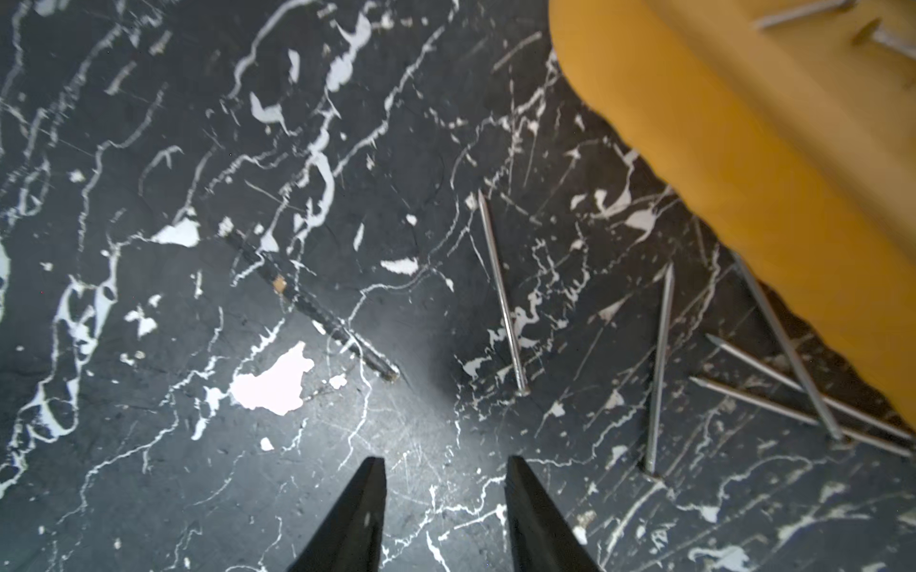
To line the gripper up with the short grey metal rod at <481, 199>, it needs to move 1.3 cm to the right.
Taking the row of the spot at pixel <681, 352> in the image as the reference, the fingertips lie below it.
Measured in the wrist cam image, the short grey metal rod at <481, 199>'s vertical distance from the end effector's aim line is 6.1 cm up.
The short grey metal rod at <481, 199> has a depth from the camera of 12.5 cm.
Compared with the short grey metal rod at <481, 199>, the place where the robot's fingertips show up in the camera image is lower.
